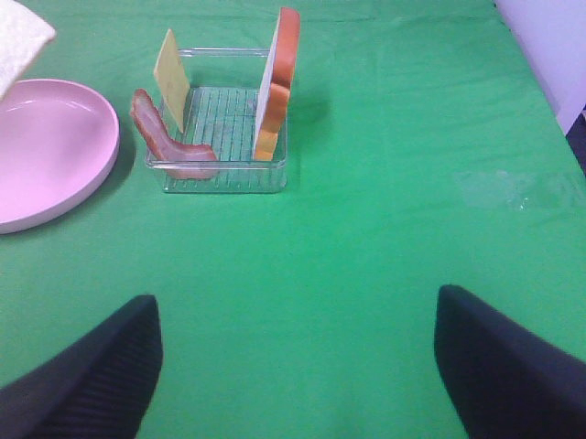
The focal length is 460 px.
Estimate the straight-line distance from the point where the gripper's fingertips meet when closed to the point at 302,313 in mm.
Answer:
262

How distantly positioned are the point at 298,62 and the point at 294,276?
315mm

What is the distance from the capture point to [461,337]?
0.105 metres

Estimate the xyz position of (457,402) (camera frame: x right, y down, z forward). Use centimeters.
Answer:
(3.9, 4.7, 10.9)

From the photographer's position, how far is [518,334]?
9.2 centimetres

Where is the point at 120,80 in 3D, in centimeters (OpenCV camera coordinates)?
(-21.1, -14.9, 56.2)

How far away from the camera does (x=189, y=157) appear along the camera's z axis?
453 mm

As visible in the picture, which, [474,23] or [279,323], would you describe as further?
[474,23]

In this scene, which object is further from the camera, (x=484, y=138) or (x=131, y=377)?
(x=484, y=138)

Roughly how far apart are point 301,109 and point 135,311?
1.496 feet

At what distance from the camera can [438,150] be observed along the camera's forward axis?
1.632 ft

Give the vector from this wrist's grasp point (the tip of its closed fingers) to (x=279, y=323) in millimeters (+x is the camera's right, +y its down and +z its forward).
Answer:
(-11, 66, 249)

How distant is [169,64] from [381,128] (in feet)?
0.791

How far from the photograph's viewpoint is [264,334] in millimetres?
364

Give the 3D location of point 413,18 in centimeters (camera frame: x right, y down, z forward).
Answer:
(17.3, -26.7, 66.6)

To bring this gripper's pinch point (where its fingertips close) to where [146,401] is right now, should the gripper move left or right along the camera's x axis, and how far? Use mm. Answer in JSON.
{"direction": "left", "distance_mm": 35}

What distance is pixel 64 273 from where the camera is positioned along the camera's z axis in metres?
0.395

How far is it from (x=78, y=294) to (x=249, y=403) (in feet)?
0.558

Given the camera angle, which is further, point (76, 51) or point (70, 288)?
point (76, 51)

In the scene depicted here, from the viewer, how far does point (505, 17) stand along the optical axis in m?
0.679

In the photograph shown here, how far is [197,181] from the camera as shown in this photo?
1.504ft

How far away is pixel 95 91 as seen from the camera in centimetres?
50.7

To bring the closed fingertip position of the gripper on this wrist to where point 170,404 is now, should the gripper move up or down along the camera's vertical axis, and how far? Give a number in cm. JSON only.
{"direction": "down", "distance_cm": 11.3}

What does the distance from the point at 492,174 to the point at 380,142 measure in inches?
4.69

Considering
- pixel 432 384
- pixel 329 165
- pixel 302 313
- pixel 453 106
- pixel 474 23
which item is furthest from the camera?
pixel 474 23

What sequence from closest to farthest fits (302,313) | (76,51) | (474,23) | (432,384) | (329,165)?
(432,384), (302,313), (329,165), (76,51), (474,23)

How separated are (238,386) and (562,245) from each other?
1.025ft
